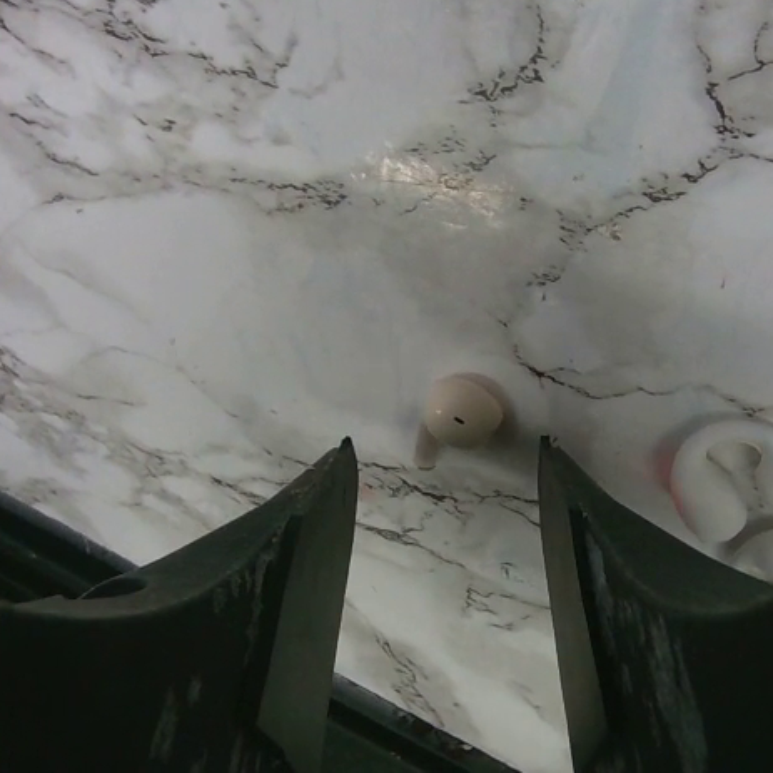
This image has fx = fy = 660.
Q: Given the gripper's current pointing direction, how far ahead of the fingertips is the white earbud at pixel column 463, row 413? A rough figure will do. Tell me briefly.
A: 9 mm in the pointing direction.
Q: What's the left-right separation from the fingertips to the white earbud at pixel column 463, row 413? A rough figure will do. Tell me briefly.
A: It comes to 4 mm to the right.
